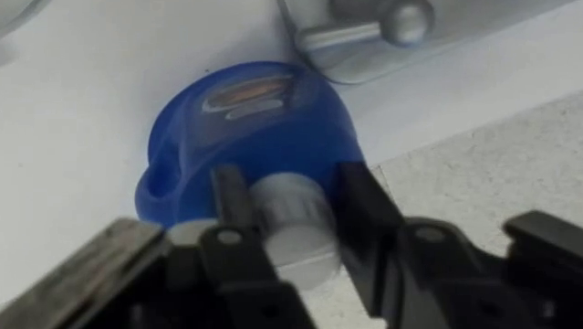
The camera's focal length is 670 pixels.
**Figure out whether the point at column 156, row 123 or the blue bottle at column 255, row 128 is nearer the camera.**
The blue bottle at column 255, row 128.

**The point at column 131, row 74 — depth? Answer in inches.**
10.5 inches.

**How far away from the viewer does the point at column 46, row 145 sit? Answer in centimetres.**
27.2 centimetres.

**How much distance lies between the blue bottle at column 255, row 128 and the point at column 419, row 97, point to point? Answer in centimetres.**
13.4 centimetres.

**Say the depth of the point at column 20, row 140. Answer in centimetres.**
26.9 centimetres.

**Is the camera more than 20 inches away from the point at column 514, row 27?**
No.

